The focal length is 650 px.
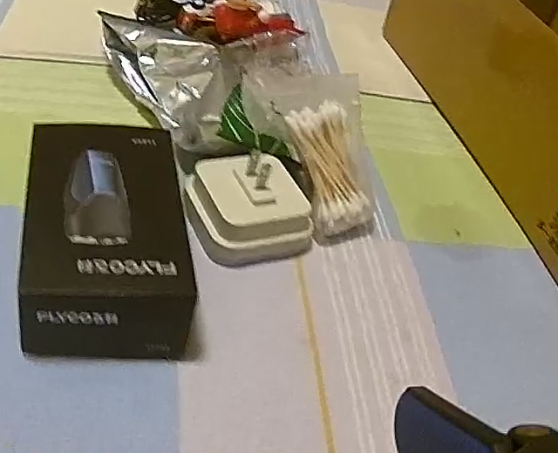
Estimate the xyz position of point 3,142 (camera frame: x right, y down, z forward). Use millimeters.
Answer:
(-174, -55, 385)

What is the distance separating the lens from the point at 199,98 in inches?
16.03

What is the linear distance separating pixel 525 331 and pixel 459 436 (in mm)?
290

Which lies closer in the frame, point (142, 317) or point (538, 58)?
point (142, 317)

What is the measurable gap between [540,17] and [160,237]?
0.545m

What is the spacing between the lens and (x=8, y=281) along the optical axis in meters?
0.309

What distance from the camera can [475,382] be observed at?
1.101 feet

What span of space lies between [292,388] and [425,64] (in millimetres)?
348

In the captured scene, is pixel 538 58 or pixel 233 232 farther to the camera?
pixel 538 58

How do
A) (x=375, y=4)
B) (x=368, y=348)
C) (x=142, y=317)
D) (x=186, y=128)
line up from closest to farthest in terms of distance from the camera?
(x=142, y=317), (x=368, y=348), (x=186, y=128), (x=375, y=4)

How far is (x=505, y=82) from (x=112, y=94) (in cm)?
28.5

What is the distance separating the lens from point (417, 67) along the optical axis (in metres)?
0.564

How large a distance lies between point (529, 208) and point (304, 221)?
17.9 centimetres

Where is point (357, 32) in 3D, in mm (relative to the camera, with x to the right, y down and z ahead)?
(80, -187, 610)

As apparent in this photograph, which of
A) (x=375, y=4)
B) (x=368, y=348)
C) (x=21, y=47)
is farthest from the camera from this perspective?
(x=375, y=4)

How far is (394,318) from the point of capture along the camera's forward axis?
0.356 metres

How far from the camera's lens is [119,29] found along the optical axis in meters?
0.449

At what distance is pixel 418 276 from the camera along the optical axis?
0.386m

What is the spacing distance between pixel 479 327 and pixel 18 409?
0.254 m

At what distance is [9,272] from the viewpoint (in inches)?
12.36

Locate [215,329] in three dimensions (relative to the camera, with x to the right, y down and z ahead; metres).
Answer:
(-0.031, 0.051, 0.321)

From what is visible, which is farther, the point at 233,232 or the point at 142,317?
the point at 233,232

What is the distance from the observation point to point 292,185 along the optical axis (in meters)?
0.374
